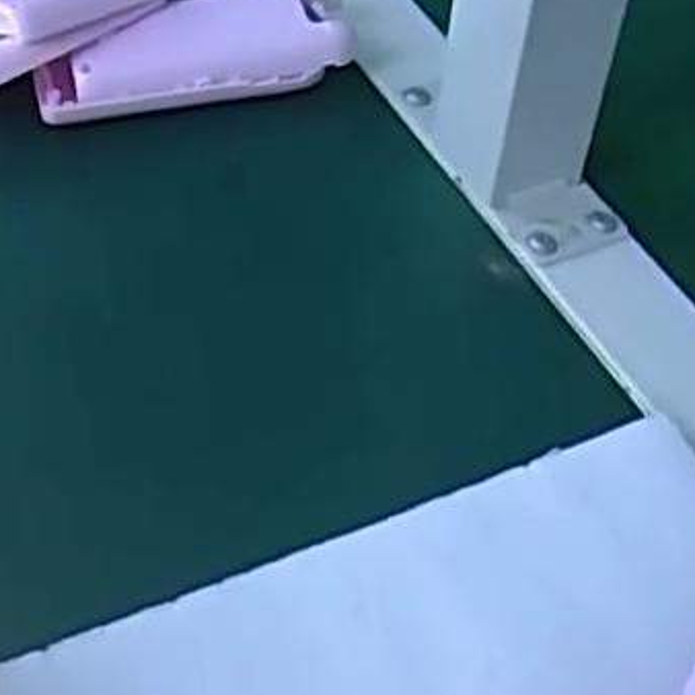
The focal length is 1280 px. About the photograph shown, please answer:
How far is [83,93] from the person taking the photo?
45.6 centimetres

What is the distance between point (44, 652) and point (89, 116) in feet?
0.685

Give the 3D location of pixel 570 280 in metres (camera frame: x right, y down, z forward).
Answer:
(0.075, -0.023, 0.433)

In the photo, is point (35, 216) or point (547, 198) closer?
point (547, 198)

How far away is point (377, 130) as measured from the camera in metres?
0.493

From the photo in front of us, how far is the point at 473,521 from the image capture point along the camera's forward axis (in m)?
0.349

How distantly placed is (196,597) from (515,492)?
8.9 centimetres

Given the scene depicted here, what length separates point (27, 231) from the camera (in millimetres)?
756

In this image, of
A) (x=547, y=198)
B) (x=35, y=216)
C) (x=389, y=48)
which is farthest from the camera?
(x=35, y=216)

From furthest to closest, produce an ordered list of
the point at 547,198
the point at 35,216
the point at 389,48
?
1. the point at 35,216
2. the point at 389,48
3. the point at 547,198

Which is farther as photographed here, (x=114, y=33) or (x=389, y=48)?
(x=389, y=48)

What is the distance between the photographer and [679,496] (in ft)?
1.171

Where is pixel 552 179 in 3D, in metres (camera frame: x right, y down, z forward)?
(0.071, -0.058, 0.439)

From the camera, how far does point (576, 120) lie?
42.6 centimetres

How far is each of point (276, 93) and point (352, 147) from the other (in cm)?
4.6

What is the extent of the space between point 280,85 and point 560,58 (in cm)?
11.6

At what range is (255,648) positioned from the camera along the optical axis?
0.328m

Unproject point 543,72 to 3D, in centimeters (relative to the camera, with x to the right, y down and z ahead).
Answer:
(6.2, -8.7, 40.1)

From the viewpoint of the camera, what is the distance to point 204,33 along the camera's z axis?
467 mm

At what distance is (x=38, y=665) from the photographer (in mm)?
320

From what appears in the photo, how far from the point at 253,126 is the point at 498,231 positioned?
0.383 ft
